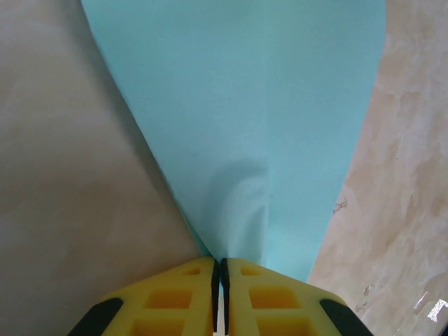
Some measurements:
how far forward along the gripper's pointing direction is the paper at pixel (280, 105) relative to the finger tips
about 24 mm
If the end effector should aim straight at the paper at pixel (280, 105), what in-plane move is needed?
right 20 mm / up 51 mm
